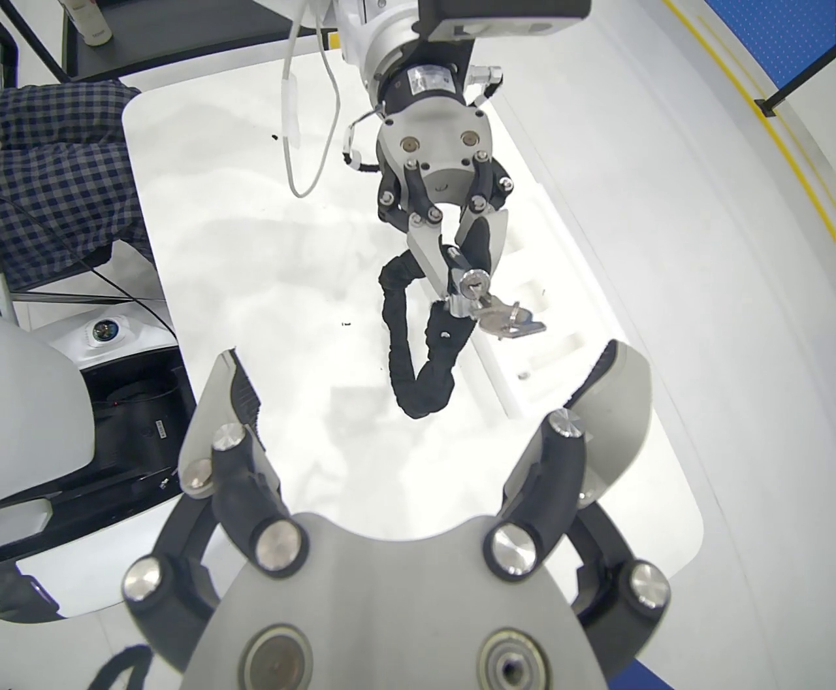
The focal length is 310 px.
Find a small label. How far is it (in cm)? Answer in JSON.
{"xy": [428, 81], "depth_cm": 20.1}
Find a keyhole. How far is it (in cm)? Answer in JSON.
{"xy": [473, 282], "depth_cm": 17.6}
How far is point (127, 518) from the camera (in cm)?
53.1
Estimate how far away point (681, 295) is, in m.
1.27
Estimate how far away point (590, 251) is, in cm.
124.3
